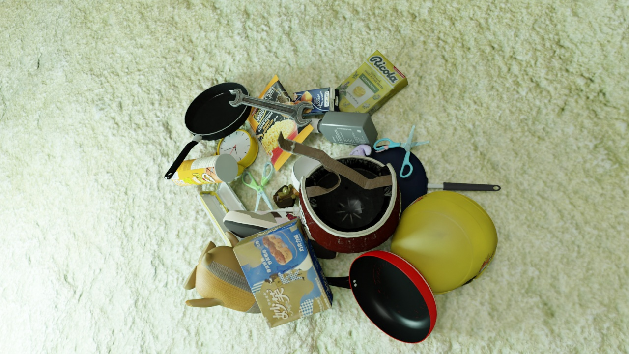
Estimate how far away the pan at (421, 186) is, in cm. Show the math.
Opposite edges: (371, 148), (480, 191)
Real span ≈ 27.2 cm
Span in the image = √((480 - 371)² + (191 - 148)²) = 117 px
Focal length ≈ 450 px
Distance = focal length · real span / span in the image = 450 · 27.2 / 117 = 104.6 cm
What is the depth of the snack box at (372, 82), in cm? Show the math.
Opposite edges: (340, 110), (390, 61)
Real span ≈ 18.0 cm
Span in the image = √((390 - 340)² + (110 - 61)²) = 70 px
Distance = focal length · real span / span in the image = 450 · 18.0 / 70 = 115.7 cm
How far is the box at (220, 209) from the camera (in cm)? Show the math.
Opposite edges: (199, 194), (230, 245)
Real span ≈ 16.0 cm
Span in the image = √((230 - 199)² + (245 - 194)²) = 60 px
Distance = focal length · real span / span in the image = 450 · 16.0 / 60 = 120.0 cm
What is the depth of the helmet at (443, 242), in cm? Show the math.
Opposite edges: (410, 204), (481, 273)
Real span ≈ 20.5 cm
Span in the image = √((481 - 410)² + (273 - 204)²) = 99 px
Distance = focal length · real span / span in the image = 450 · 20.5 / 99 = 93.2 cm
